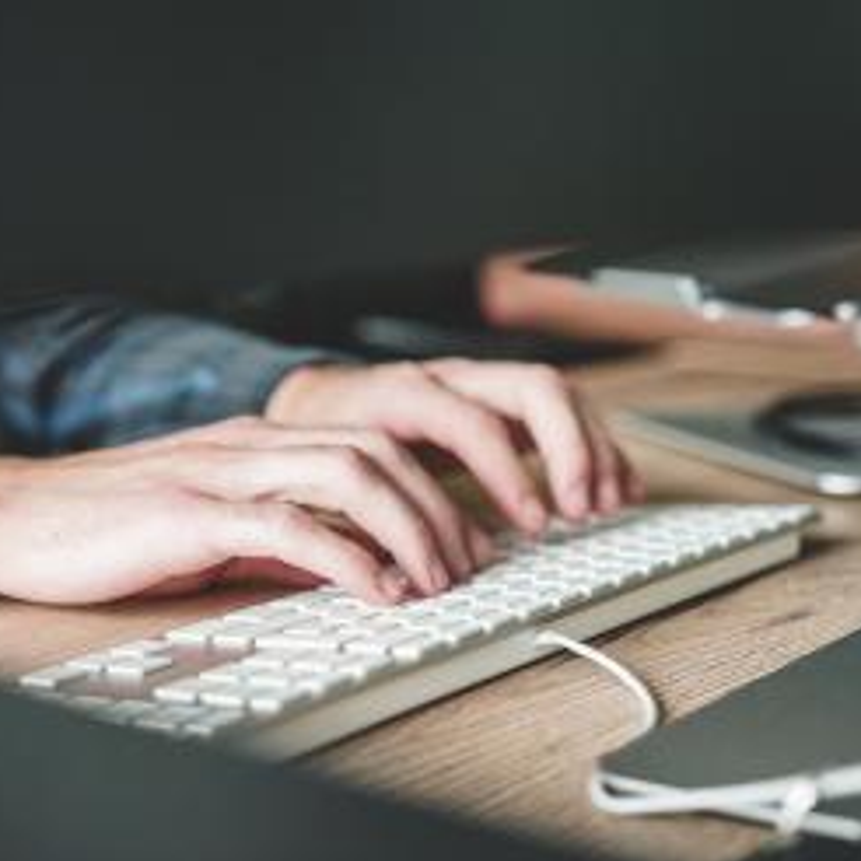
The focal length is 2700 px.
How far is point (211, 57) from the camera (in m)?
0.57
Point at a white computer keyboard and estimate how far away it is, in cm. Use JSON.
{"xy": [421, 638], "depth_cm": 71.3}
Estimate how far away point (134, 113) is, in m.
0.56
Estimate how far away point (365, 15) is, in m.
0.61
